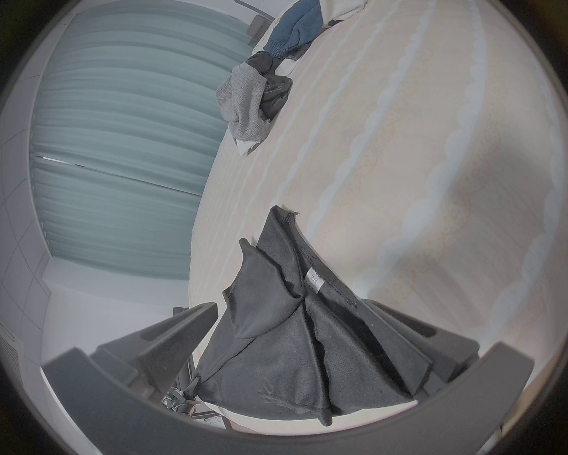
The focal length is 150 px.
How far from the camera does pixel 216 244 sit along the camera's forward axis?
44.7 cm

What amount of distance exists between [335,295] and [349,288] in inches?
0.52

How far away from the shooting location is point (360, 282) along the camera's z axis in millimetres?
102

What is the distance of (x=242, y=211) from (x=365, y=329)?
290 mm

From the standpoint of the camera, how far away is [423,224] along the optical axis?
0.243 feet

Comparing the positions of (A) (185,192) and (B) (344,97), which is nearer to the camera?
(B) (344,97)

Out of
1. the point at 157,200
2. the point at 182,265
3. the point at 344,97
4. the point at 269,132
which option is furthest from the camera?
the point at 182,265

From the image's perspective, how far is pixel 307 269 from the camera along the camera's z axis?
14.2cm

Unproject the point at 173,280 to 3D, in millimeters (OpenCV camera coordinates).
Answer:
(-1816, 866, 2120)

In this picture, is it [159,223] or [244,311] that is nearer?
[244,311]

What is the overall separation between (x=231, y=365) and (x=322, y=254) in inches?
11.08

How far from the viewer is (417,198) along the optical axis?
79 mm

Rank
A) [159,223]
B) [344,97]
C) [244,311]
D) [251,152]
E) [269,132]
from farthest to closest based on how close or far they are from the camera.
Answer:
[159,223] > [251,152] > [269,132] > [244,311] > [344,97]

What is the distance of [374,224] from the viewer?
0.102 metres

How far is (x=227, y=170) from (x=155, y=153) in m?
1.201

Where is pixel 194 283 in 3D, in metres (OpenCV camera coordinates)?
(-0.488, 0.304, 0.741)

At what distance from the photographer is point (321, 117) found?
6.55 inches

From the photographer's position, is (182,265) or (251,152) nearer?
(251,152)

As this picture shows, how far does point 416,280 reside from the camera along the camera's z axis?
0.071 m

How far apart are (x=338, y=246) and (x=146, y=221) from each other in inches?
80.98

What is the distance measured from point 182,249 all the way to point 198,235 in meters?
1.285

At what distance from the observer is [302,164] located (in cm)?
18.1

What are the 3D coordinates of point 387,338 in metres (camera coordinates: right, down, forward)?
(0.050, 0.054, 0.056)
